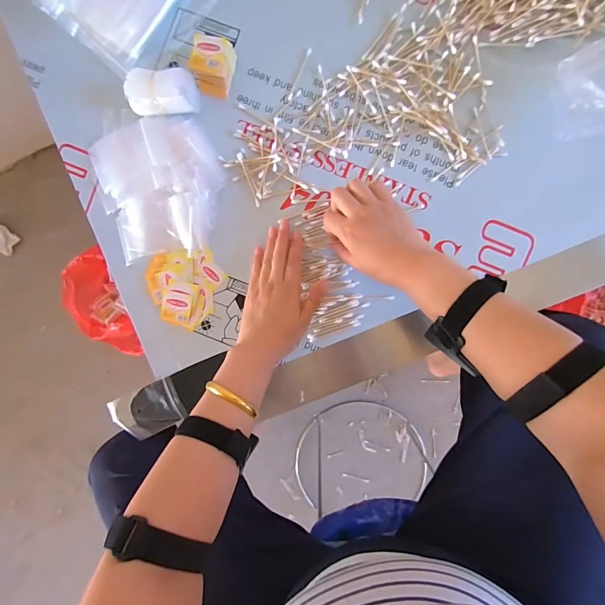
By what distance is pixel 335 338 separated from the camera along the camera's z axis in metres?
0.463

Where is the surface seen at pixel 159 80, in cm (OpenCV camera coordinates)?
(-17.9, -27.9, 42.8)

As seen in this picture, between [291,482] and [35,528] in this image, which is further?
[35,528]

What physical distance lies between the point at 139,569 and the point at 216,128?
0.474 m

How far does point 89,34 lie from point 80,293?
580mm

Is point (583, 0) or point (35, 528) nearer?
point (583, 0)

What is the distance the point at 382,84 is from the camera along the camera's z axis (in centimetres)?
44.3

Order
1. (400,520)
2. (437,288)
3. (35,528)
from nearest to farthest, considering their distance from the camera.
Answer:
(437,288), (400,520), (35,528)

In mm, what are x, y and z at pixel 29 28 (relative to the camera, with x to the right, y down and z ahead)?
(-375, -376, 469)

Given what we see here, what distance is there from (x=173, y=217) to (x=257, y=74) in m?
0.226

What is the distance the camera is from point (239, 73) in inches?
18.19

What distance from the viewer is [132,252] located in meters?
0.476

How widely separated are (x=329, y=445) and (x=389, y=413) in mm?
184

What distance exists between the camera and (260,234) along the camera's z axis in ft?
1.529

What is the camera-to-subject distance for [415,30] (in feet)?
1.437

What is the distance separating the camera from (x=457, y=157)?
0.440 m

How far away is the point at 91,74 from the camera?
1.573 ft

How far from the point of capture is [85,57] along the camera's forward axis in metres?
0.477

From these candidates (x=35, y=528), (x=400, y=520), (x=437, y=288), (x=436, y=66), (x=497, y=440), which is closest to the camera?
(x=437, y=288)

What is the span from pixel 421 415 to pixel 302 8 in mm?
899

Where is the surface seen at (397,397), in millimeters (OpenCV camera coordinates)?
(258, 257, 915)

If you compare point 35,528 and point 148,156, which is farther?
point 35,528

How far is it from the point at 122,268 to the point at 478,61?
544 millimetres
